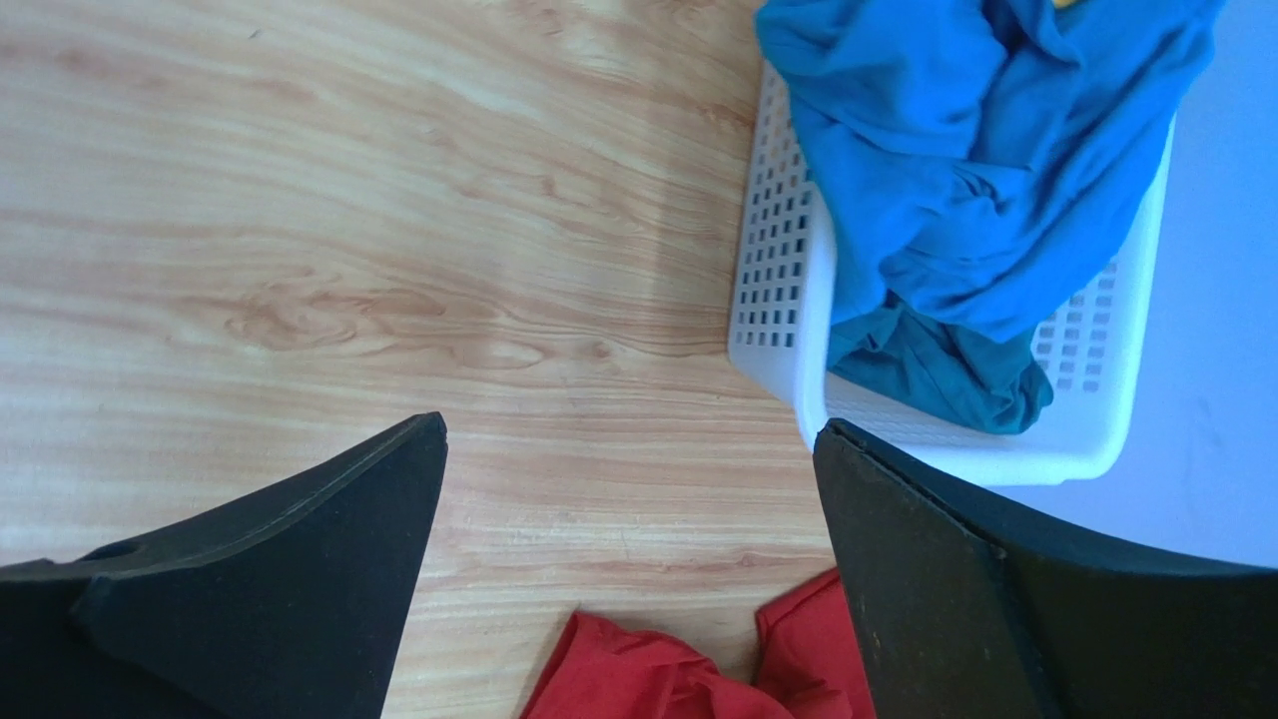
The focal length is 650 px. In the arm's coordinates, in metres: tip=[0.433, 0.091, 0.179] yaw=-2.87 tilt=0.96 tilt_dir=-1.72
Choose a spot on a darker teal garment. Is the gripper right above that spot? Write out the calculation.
Darker teal garment: pixel (964, 377)
Where the gripper would land: (452, 385)
Error right in the picture ~ 0.233 m
Error up in the picture ~ -0.003 m
Picture right, in the arm's axes = (cos(yaw), sin(yaw)) = (cos(-2.87), sin(-2.87)) = (-0.963, -0.268)
Picture up, in the arm's axes = (-sin(yaw), cos(yaw)) = (0.268, -0.963)
Move = error right * picture right + error up * picture up = 0.233 * (-0.963, -0.268) + (-0.003) * (0.268, -0.963) = (-0.225, -0.060) m
Target = tip + move = (0.433, 0.091) + (-0.225, -0.060) = (0.208, 0.031) m
Distance to move = sqrt((-0.225)**2 + (-0.060)**2) = 0.233 m
Lined up (within 0.02 m)? 0.233 >= 0.02, so no
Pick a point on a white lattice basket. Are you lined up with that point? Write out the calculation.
White lattice basket: pixel (1089, 338)
Where the gripper would land: (452, 385)
Error right in the picture ~ 0.359 m
Error up in the picture ~ 0.016 m
Picture right, in the arm's axes = (cos(yaw), sin(yaw)) = (cos(-2.87), sin(-2.87)) = (-0.963, -0.268)
Picture up, in the arm's axes = (-sin(yaw), cos(yaw)) = (0.268, -0.963)
Move = error right * picture right + error up * picture up = 0.359 * (-0.963, -0.268) + 0.016 * (0.268, -0.963) = (-0.341, -0.112) m
Target = tip + move = (0.433, 0.091) + (-0.341, -0.112) = (0.092, -0.021) m
Distance to move = sqrt((-0.341)**2 + (-0.112)**2) = 0.359 m
Lined up (within 0.02 m)? 0.359 >= 0.02, so no
